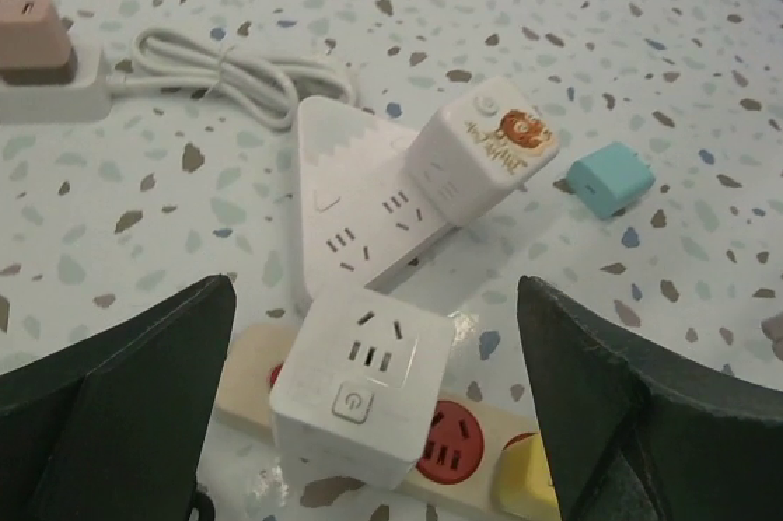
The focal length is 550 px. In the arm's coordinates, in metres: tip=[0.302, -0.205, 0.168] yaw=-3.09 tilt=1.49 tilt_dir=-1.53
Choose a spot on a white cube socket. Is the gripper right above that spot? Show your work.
White cube socket: at (359, 381)
Going straight down, the gripper lands at: (359, 376)
Gap right in the image ≈ 0.000 m
Gap up in the image ≈ -0.002 m
Image right, in the arm's axes = (cos(yaw), sin(yaw)) = (cos(-3.09), sin(-3.09)) = (-0.999, -0.052)
Image up, in the arm's axes = (-sin(yaw), cos(yaw)) = (0.052, -0.999)
Move = gap right × image right + gap up × image up = 0.000 × (-0.999, -0.052) + (-0.002) × (0.052, -0.999) = (0.000, 0.002) m
Goal = tip + move = (0.302, -0.205) + (0.000, 0.002) = (0.302, -0.203) m
Distance to move = √(0.000² + 0.002²) = 0.002 m
Lined up (within 0.02 m)? 0.002 < 0.02, so yes
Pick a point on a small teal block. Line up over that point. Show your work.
Small teal block: at (611, 178)
Going straight down, the gripper lands at: (359, 376)
Gap right in the image ≈ 0.168 m
Gap up in the image ≈ 0.162 m
Image right, in the arm's axes = (cos(yaw), sin(yaw)) = (cos(-3.09), sin(-3.09)) = (-0.999, -0.052)
Image up, in the arm's axes = (-sin(yaw), cos(yaw)) = (0.052, -0.999)
Move = gap right × image right + gap up × image up = 0.168 × (-0.999, -0.052) + 0.162 × (0.052, -0.999) = (-0.159, -0.171) m
Goal = tip + move = (0.302, -0.205) + (-0.159, -0.171) = (0.143, -0.376) m
Distance to move = √((-0.159)² + (-0.171)²) = 0.233 m
Lined up before the move (within 0.02 m)? 0.233 ≥ 0.02, so no
